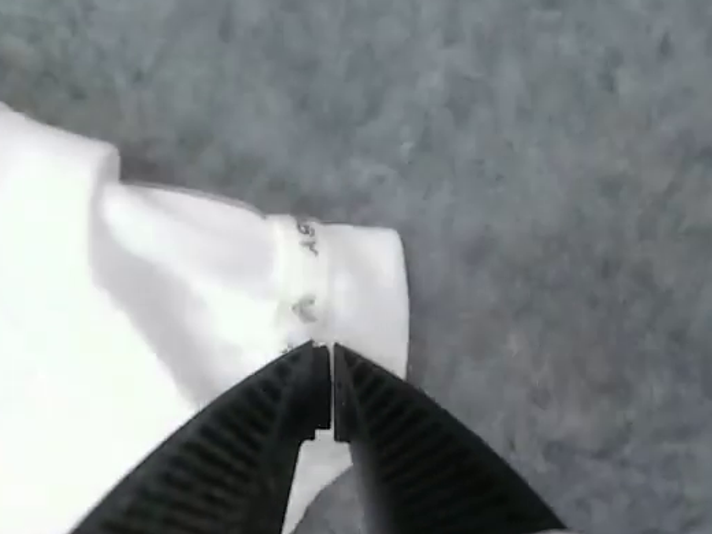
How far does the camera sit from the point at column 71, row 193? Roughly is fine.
Approximately 0.12 m.
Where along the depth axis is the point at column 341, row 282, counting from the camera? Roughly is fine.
The point at column 341, row 282 sits about 0.13 m away.
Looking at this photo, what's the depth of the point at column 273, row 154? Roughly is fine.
Somewhere near 0.12 m.
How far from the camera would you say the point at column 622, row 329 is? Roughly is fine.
Somewhere near 0.14 m.
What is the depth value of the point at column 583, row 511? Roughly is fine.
0.15 m or so.
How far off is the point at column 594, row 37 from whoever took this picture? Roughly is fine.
Roughly 0.12 m from the viewpoint.
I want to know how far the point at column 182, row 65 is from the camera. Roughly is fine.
Close to 0.12 m.
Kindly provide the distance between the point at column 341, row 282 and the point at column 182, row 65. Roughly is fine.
Just about 0.05 m.
